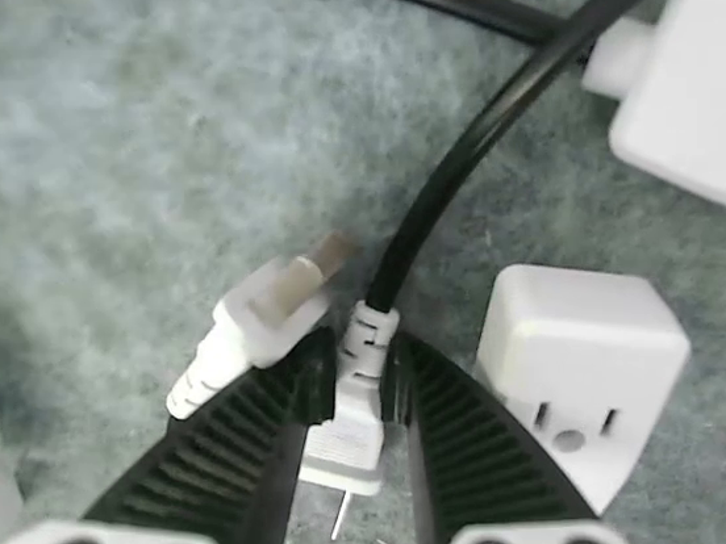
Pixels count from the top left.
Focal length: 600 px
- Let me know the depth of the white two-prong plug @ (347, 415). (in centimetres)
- approx. 12.3 centimeters
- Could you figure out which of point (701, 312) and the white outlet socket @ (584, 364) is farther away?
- point (701, 312)
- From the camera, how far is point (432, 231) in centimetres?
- approx. 12.0 centimeters
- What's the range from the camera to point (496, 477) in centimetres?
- approx. 8.9 centimeters
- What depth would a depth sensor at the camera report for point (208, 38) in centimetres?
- approx. 10.7 centimeters
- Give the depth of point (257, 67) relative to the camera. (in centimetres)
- approx. 10.8 centimeters
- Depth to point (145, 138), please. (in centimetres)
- approx. 11.5 centimeters
